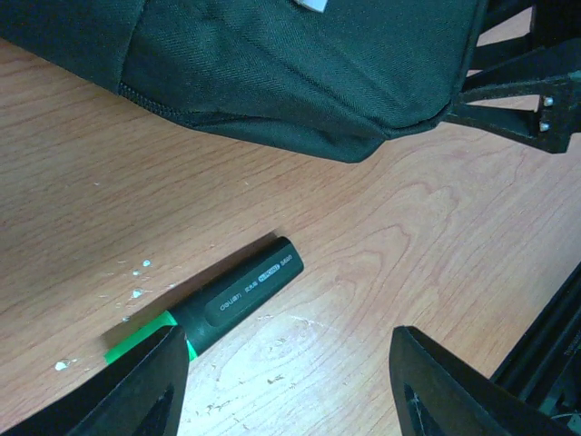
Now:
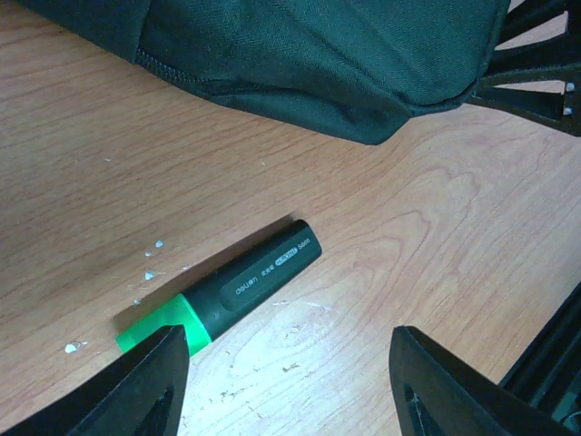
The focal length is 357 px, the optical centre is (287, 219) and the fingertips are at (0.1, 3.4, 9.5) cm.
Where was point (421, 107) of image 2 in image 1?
[397, 130]
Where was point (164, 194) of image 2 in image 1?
[152, 215]
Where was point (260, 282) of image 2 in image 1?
[244, 298]
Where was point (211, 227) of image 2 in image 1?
[196, 246]
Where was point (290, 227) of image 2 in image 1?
[273, 244]
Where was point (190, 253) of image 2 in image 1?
[176, 272]
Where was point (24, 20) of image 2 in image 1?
[15, 54]
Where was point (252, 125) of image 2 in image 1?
[236, 147]
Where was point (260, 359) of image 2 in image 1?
[246, 372]
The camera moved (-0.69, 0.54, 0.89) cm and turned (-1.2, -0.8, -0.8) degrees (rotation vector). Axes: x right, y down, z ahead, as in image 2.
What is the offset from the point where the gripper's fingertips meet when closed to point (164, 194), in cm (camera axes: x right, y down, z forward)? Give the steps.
Same point in image 1: (152, 215)
Lens distortion: small
With the camera's turn undone = (152, 215) rotated by (1.2, 0.8, 0.8) degrees = (158, 206)
Shift in y = 206 - 194 = 12 px
Pixels from centre = 206 - 219 = -13 px
Depth = (focal length * move down - pixels from centre * move ahead) / shift = (357 * 0.54 - (-13) * 0.89) / 12 = (192.78 - (-11.57)) / 12 = 204.35 / 12 = 17.0 cm
Right of the camera = (x - centre x) * depth / focal length = (164 - 287) * 17.0 / 357 = -5.9 cm
Down from the camera = (y - centre y) * depth / focal length = (194 - 219) * 17.0 / 357 = -1.2 cm
Offset = (right, down, depth) - fingertips = (-5.9, -1.2, 17.0) - (0.1, 3.4, 9.5) = (-6.0, -4.6, 7.5) cm
Is that point where the fingertips would close? no
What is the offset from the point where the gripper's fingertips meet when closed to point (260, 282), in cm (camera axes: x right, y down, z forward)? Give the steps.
Same point in image 1: (244, 298)
Lens distortion: small
With the camera's turn undone = (244, 298) rotated by (1.2, 0.8, 0.8) degrees = (248, 290)
Shift in x = 248 - 260 = -12 px
Pixels from centre = 248 - 287 = -39 px
Depth = (focal length * move right - pixels from centre * move ahead) / shift = (357 * (-0.69) - (-39) * 0.89) / (-12) = (-246.33 - (-34.71)) / (-12) = -211.62 / (-12) = 17.6 cm
Right of the camera = (x - centre x) * depth / focal length = (260 - 287) * 17.6 / 357 = -1.3 cm
Down from the camera = (y - centre y) * depth / focal length = (282 - 219) * 17.6 / 357 = 3.1 cm
Offset = (right, down, depth) - fingertips = (-1.3, 3.1, 17.6) - (0.1, 3.4, 9.5) = (-1.4, -0.3, 8.1) cm
Is that point where the fingertips would close? no
